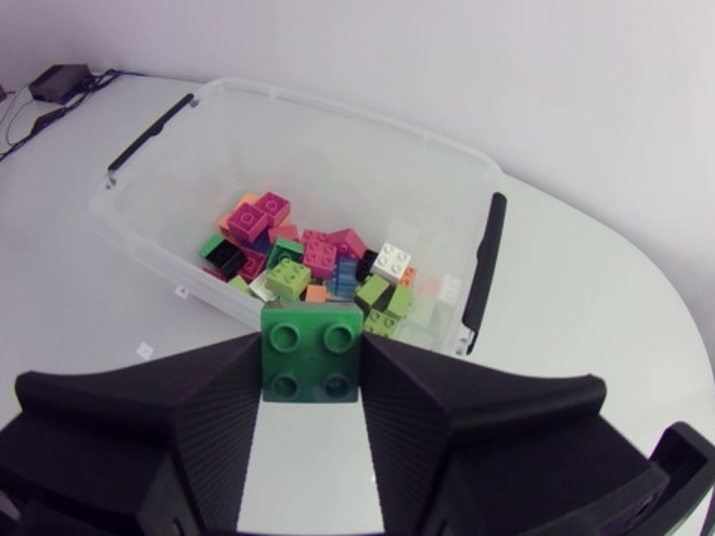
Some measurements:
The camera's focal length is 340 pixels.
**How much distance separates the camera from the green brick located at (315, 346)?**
0.103 m.

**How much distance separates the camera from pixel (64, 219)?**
0.379 m.

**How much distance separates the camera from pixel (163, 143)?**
0.241 m.

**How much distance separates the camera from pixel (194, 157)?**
0.286 m.

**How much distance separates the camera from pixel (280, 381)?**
0.102 m.

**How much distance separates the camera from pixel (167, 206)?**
0.279 m.

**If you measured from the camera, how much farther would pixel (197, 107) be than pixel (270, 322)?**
0.159 m.

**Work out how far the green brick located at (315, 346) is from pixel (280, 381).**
0.016 m.

